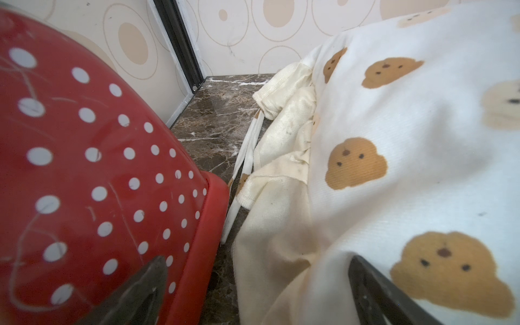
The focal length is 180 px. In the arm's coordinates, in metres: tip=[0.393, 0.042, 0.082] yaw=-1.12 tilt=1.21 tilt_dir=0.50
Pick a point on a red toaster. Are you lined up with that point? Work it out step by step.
Red toaster: at (84, 168)
Where the gripper would land if lowered vertically: (269, 288)
Error right in the image ≈ -0.068 m
Error up in the image ≈ 0.024 m
Image right, in the arm's axes = (cos(yaw), sin(yaw)) = (cos(-1.12), sin(-1.12)) = (0.436, -0.900)
Image up, in the arm's axes = (-sin(yaw), cos(yaw)) = (0.900, 0.436)
Move = error right × image right + error up × image up = -0.068 × (0.436, -0.900) + 0.024 × (0.900, 0.436) = (-0.008, 0.072) m
Goal = tip + move = (0.393, 0.042) + (-0.008, 0.072) = (0.385, 0.114) m
Length of the move = √((-0.008)² + 0.072²) = 0.072 m
Lined up (within 0.02 m)? 0.072 ≥ 0.02, so no
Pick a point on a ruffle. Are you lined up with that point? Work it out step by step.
Ruffle: at (281, 157)
Where the gripper would land if lowered vertically: (269, 288)
Error right in the image ≈ 0.019 m
Error up in the image ≈ 0.100 m
Image right, in the arm's axes = (cos(yaw), sin(yaw)) = (cos(-1.12), sin(-1.12)) = (0.436, -0.900)
Image up, in the arm's axes = (-sin(yaw), cos(yaw)) = (0.900, 0.436)
Move = error right × image right + error up × image up = 0.019 × (0.436, -0.900) + 0.100 × (0.900, 0.436) = (0.098, 0.026) m
Goal = tip + move = (0.393, 0.042) + (0.098, 0.026) = (0.491, 0.068) m
Length of the move = √(0.098² + 0.026²) = 0.101 m
Lined up (within 0.02 m)? 0.101 ≥ 0.02, so no
